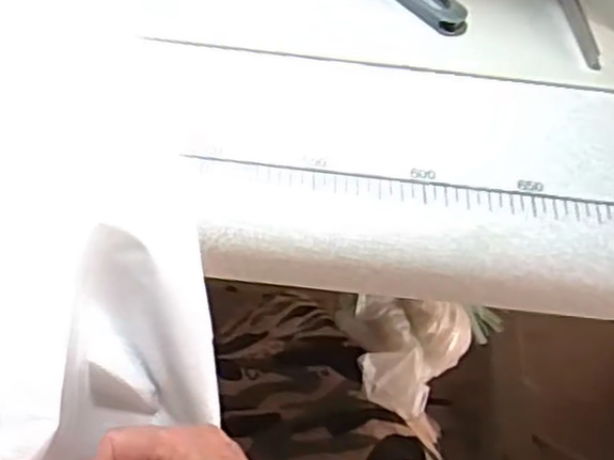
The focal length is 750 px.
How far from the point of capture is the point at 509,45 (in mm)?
389

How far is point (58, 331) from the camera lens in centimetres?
28.0

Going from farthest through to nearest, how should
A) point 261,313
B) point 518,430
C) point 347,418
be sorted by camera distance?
1. point 518,430
2. point 261,313
3. point 347,418

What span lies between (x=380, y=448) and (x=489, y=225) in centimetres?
20.1

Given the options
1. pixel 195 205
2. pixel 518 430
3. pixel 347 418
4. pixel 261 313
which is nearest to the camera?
pixel 195 205

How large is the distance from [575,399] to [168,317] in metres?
0.881

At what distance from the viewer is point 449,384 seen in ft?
3.243

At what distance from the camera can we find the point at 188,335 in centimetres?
32.1

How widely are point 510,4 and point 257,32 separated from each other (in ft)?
0.440

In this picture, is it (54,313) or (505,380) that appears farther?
(505,380)

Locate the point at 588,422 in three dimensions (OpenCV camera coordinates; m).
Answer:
(0.377, 0.261, 1.059)

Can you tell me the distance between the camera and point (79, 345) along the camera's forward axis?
0.963ft

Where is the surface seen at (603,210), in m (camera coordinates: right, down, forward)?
(0.131, -0.008, 0.351)

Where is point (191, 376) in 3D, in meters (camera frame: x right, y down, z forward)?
(-0.051, 0.064, 0.324)

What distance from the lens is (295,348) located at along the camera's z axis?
0.549 meters

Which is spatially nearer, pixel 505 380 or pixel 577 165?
pixel 577 165

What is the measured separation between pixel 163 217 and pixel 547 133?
183mm

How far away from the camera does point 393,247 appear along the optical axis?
329 millimetres

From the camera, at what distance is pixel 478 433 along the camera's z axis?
954 mm

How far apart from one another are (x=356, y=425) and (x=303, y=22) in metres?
0.259

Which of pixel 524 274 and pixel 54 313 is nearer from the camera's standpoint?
pixel 54 313

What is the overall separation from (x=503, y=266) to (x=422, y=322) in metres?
0.175

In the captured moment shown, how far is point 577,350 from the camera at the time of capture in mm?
1064
